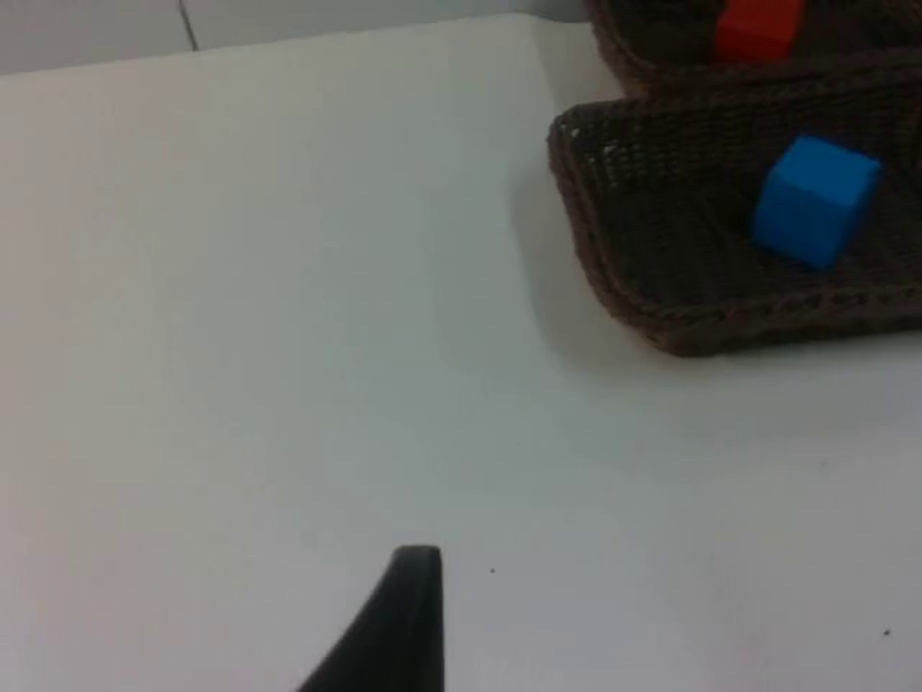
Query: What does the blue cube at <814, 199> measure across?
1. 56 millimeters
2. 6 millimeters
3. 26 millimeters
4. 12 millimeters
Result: 1
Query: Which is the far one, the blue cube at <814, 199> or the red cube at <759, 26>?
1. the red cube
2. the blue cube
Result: 1
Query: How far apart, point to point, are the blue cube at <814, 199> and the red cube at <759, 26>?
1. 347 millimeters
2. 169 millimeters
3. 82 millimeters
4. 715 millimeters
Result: 2
